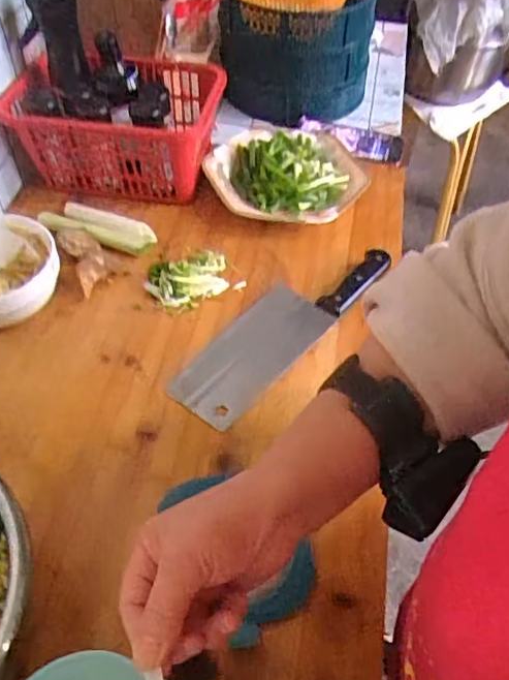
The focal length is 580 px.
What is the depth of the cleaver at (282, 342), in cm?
60.9
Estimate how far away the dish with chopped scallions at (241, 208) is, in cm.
74.9
